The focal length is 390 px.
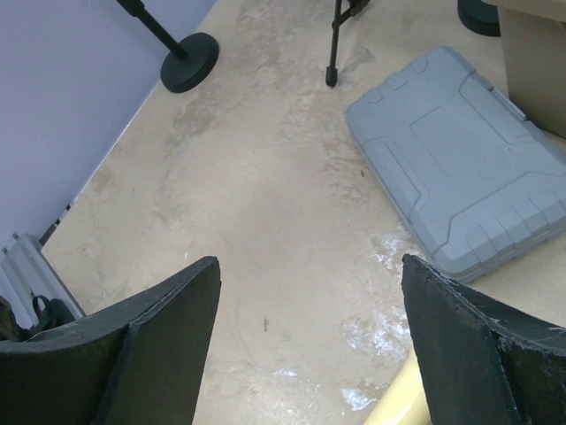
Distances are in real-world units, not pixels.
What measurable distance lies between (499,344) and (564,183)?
23.4cm

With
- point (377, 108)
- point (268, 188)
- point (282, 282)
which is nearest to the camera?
point (377, 108)

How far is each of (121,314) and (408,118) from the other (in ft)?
0.984

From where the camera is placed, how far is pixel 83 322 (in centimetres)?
8.7

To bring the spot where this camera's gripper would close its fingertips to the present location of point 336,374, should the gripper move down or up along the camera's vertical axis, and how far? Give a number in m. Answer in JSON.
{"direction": "down", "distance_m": 0.110}

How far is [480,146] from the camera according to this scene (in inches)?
11.24

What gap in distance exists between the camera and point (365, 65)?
0.444m

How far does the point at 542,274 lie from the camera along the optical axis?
272mm

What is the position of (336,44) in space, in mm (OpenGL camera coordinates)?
(66, 205, -467)

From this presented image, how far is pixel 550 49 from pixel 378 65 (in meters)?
0.225

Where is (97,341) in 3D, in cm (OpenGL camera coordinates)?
(-3.2, -2.2, -6.9)

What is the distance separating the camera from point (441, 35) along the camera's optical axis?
1.330ft

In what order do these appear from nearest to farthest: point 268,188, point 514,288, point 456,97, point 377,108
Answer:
point 514,288, point 456,97, point 377,108, point 268,188

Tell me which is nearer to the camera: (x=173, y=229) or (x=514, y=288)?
(x=514, y=288)

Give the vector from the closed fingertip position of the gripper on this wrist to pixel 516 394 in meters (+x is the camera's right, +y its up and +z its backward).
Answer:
(0.032, -0.004, 0.083)

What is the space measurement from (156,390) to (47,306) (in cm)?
54.2

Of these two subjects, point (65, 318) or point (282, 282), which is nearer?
point (282, 282)

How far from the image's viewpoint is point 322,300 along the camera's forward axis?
1.171ft

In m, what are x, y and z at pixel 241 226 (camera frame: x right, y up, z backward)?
(-0.046, -0.016, -0.443)

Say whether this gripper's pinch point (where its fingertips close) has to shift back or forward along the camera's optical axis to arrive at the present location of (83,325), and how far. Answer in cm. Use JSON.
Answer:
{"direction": "back", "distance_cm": 6.3}

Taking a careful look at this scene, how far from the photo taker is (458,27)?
399 millimetres

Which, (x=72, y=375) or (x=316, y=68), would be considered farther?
(x=316, y=68)

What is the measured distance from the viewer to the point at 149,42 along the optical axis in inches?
27.19

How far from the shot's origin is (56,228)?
2.107 ft

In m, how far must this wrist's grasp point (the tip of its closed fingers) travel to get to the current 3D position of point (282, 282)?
0.242

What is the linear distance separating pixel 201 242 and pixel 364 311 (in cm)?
22.1

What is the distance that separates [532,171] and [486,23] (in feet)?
0.640
